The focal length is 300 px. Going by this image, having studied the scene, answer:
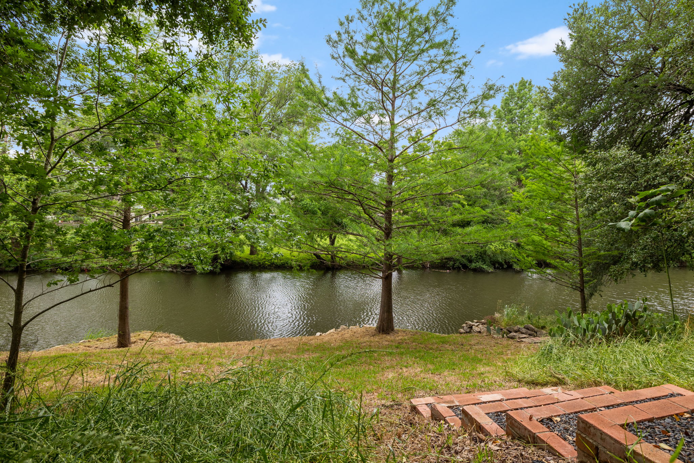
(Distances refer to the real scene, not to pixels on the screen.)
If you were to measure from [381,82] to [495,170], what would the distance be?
137 inches

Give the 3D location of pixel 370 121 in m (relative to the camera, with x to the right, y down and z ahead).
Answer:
(0.55, -2.61, 7.07)

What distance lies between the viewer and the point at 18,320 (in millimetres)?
2879

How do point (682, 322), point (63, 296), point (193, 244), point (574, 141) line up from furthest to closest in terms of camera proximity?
point (63, 296), point (574, 141), point (682, 322), point (193, 244)

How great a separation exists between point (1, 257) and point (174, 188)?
170 centimetres

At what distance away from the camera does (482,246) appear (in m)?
6.67

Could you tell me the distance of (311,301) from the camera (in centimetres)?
1314

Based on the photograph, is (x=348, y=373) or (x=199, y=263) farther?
(x=348, y=373)

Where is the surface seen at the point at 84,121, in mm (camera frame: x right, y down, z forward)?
(-3410, -1426, 3855)

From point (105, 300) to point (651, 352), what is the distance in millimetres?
16039

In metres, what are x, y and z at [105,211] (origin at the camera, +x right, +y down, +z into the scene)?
(-5.18, -0.44, 6.38)

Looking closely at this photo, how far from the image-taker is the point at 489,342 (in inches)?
286

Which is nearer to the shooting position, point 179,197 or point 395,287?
point 179,197

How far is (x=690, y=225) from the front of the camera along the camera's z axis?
4.58 m

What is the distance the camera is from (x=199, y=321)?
10.4 m

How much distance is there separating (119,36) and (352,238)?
246 inches

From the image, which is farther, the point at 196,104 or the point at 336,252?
the point at 336,252

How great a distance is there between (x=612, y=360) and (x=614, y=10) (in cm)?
908

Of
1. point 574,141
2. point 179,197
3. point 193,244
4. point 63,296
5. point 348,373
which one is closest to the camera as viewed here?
point 193,244

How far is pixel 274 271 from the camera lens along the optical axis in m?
19.3

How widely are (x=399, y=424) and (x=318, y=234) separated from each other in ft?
17.4

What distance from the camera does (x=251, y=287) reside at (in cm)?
1497

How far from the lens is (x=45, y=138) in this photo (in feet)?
8.91
